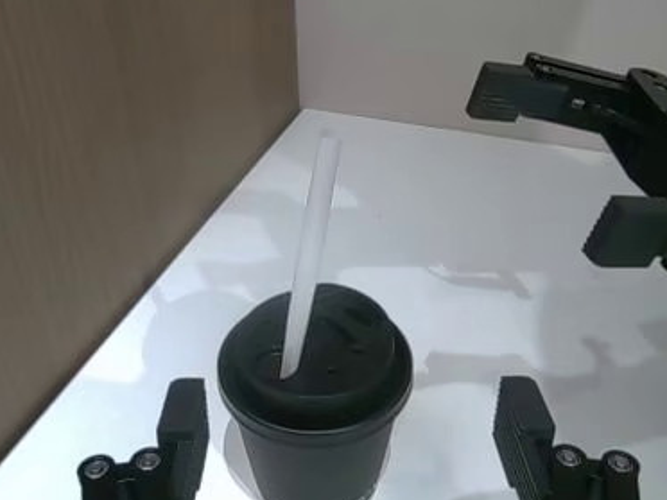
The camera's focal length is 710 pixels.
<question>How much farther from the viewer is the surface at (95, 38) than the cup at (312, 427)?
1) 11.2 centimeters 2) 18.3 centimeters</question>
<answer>1) 11.2 centimeters</answer>
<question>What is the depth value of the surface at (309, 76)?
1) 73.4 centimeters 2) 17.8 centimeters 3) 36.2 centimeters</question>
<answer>1) 73.4 centimeters</answer>
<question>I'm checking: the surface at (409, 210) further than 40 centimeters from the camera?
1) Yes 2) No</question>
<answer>1) Yes</answer>
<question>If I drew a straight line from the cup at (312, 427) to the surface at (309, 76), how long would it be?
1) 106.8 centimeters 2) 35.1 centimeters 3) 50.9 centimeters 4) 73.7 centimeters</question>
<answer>3) 50.9 centimeters</answer>
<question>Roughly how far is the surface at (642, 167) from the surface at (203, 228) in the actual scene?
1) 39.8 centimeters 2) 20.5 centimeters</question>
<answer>1) 39.8 centimeters</answer>
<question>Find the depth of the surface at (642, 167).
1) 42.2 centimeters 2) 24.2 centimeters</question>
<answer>2) 24.2 centimeters</answer>
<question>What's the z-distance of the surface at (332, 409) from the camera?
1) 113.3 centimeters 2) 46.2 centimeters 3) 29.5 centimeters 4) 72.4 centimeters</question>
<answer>3) 29.5 centimeters</answer>
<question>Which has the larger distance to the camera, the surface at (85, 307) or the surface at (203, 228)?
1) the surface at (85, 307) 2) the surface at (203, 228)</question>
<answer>2) the surface at (203, 228)</answer>
